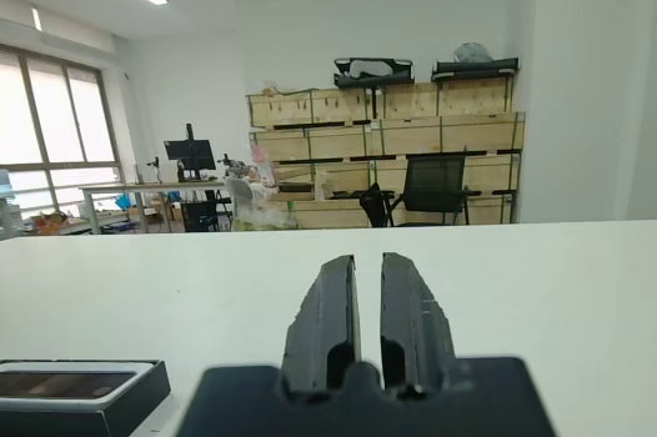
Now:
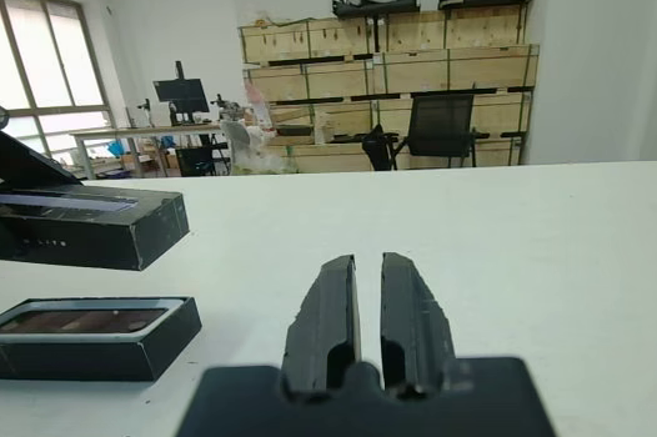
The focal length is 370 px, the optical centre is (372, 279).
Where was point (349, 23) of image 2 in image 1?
[349, 93]
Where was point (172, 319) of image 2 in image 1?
[138, 385]
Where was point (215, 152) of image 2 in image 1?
[219, 207]
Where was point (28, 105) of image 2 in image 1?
[40, 160]
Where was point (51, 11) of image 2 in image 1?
[71, 76]
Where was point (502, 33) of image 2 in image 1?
[490, 102]
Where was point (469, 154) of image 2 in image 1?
[461, 209]
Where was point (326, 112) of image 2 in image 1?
[326, 171]
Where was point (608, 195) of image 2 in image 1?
[589, 255]
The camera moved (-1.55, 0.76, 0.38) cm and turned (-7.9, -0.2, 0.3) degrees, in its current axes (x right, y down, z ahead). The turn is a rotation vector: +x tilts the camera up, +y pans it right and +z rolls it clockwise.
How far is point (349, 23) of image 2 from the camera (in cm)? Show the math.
In image 1: (349, 93)
Lens distortion: small
Corrected for the turn = (349, 93) rotated by (7.9, 0.2, -0.3) degrees = (347, 24)
Parallax in x = 347 - 349 = -2 px, too small to triangulate
Depth ~ 263.9 cm
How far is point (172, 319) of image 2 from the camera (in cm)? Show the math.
In image 1: (138, 385)
Lens distortion: small
Corrected for the turn = (138, 385) rotated by (7.9, 0.2, -0.3) degrees = (147, 333)
Parallax in x = 147 - 172 = -25 px
Pixels from centre = 147 - 372 = -225 px
Depth = (focal length * move right - pixels from centre * move ahead) / parallax = (370 * (-1.55) - (-225) * 0.38) / (-25) = (-573.5 - (-85.5)) / (-25) = -488 / (-25) = 19.5 cm
